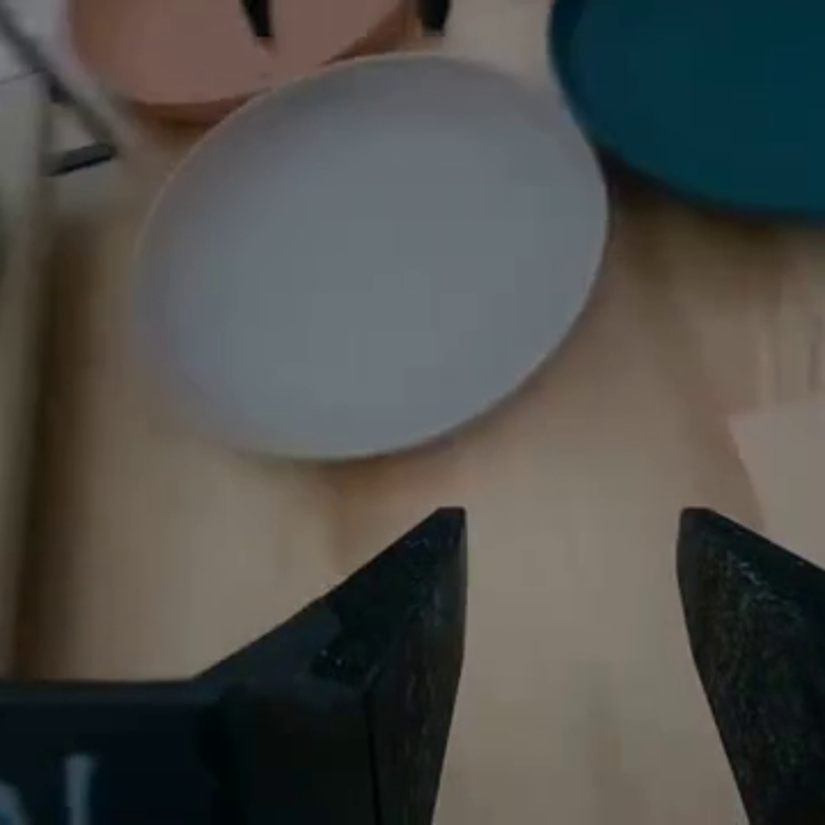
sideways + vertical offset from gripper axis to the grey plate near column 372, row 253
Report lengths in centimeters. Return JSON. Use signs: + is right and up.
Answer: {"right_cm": -7.2, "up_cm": 1.5}
